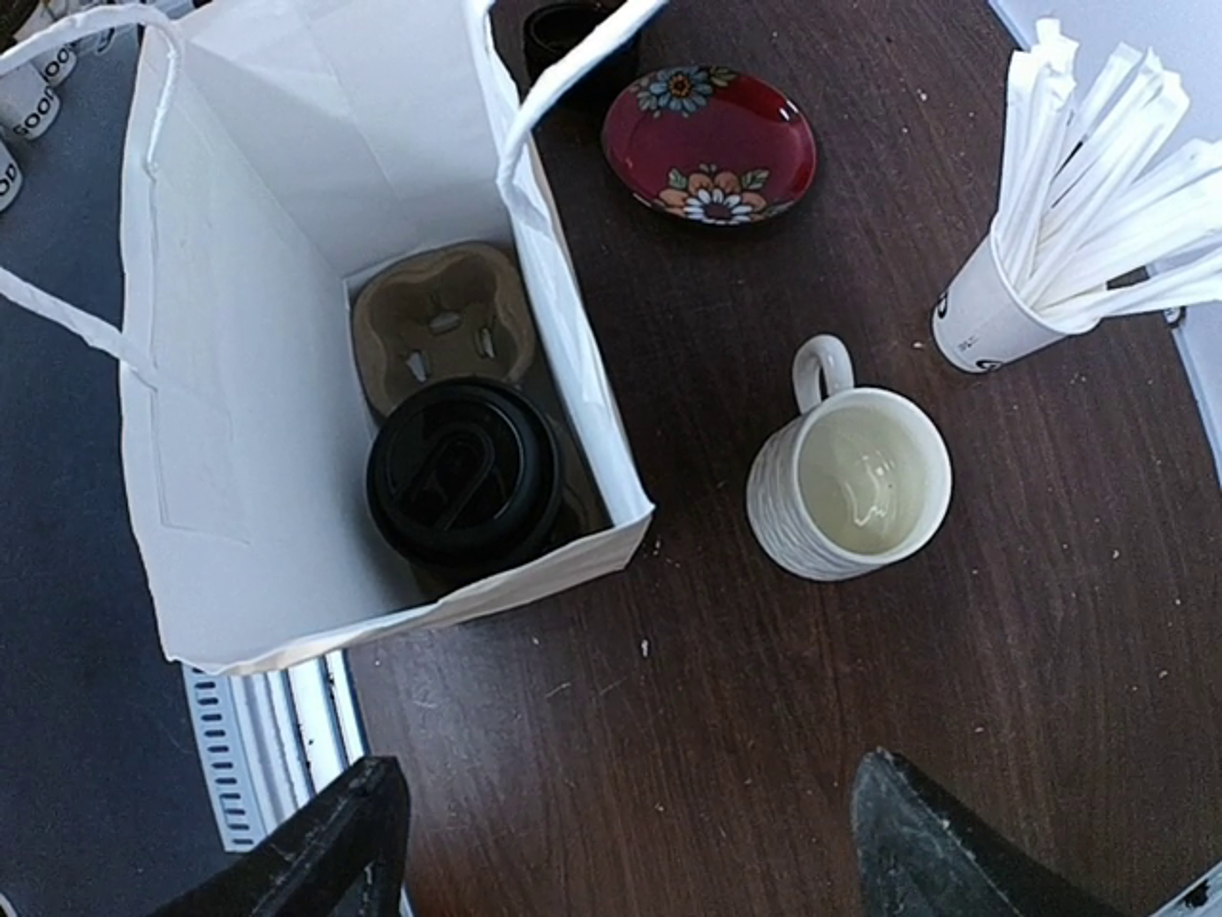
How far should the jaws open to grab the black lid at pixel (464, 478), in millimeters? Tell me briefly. Somewhere near 83 mm.
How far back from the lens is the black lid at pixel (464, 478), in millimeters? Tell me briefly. Around 265 mm.
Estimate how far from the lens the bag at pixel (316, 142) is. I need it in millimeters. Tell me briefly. It's about 240 mm away.
